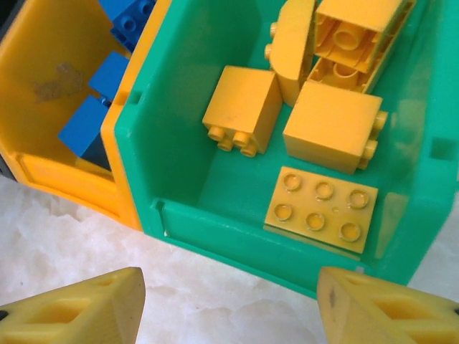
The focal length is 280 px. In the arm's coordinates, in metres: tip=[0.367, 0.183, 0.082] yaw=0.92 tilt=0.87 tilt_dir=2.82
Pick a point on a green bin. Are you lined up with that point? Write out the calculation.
Green bin: pixel (237, 244)
Going straight down, the gripper lands at: (260, 281)
Error right in the picture ≈ -0.009 m
Error up in the picture ≈ 0.016 m
Picture right, in the arm's axes = (cos(yaw), sin(yaw)) = (cos(0.92), sin(0.92)) = (0.606, 0.796)
Picture up, in the arm's axes = (-sin(yaw), cos(yaw)) = (-0.796, 0.606)
Move = error right · picture right + error up · picture up = -0.009 · (0.606, 0.796) + 0.016 · (-0.796, 0.606) = (-0.018, 0.003) m
Target = tip + move = (0.367, 0.183) + (-0.018, 0.003) = (0.349, 0.186) m
Length of the move = √((-0.018)² + 0.003²) = 0.018 m
Lined up (within 0.02 m)? 0.018 < 0.02, so yes
